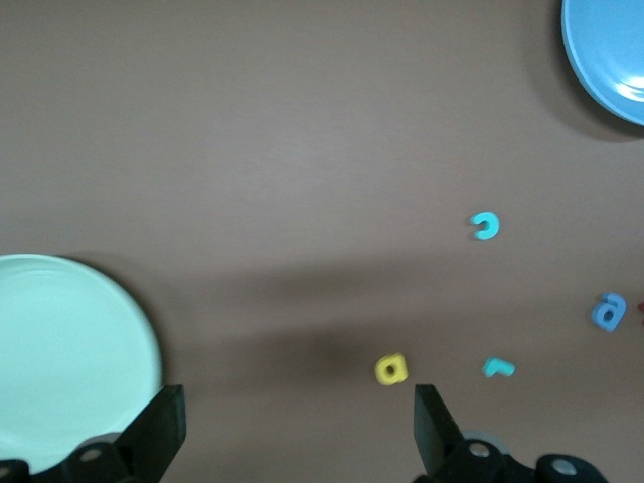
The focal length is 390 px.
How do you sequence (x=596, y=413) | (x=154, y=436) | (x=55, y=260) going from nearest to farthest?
(x=154, y=436) < (x=55, y=260) < (x=596, y=413)

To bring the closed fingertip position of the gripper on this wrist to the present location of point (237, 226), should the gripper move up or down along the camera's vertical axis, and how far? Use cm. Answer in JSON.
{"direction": "up", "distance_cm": 7.9}

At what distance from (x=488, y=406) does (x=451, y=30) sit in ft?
1.143

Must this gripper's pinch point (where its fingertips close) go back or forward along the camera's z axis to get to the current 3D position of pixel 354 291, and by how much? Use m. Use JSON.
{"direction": "forward", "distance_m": 0.192}

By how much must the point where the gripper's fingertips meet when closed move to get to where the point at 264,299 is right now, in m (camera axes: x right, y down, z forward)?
(-0.045, -0.014, 0.187)

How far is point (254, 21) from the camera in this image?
1.089 feet

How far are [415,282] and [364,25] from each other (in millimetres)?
232

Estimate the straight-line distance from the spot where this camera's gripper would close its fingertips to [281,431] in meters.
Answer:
0.228

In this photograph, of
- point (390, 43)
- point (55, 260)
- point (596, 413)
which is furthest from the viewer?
point (596, 413)

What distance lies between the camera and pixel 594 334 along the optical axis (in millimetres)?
373

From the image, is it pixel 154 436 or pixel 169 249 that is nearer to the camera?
pixel 154 436

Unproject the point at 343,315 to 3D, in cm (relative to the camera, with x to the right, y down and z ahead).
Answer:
(1.7, 6.4, 35.7)

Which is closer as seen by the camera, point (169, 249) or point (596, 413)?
point (169, 249)

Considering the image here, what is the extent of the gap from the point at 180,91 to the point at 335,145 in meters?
0.141

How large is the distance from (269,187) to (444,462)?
27.6 centimetres

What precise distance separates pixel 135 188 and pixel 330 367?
236 millimetres

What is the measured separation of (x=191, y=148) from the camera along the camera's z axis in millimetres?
337

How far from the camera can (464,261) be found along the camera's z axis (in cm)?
36.0

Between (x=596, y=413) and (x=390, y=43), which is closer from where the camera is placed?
(x=390, y=43)

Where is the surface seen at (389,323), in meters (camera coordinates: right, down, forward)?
(0.060, 0.072, 0.360)

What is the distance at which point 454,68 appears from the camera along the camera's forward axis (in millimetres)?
345

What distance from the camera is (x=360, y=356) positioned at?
14.22 inches

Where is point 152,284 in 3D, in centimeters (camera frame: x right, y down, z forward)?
(-15.3, 3.4, 34.4)

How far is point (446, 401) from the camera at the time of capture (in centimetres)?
36.9

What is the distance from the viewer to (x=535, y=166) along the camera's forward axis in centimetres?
35.6

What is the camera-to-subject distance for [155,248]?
34.2 centimetres

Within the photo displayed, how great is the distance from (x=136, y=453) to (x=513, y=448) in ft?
1.246
